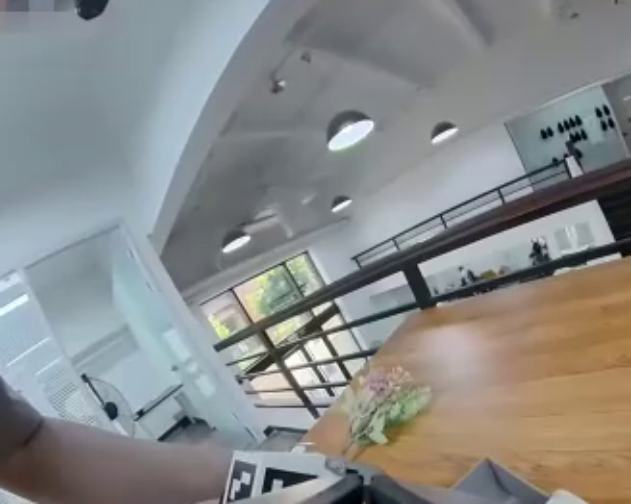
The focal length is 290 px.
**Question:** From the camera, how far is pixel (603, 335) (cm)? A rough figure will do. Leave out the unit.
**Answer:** 34

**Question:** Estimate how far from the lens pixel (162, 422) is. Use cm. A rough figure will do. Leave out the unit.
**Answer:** 386

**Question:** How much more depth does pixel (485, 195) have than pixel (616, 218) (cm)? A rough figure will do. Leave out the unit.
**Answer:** 262

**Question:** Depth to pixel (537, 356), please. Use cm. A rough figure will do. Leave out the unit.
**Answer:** 40

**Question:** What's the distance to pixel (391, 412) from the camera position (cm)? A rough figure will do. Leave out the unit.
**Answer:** 43

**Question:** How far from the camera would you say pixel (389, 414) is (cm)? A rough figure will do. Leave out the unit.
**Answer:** 43

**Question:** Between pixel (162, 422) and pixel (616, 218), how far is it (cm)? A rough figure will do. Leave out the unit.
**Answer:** 724

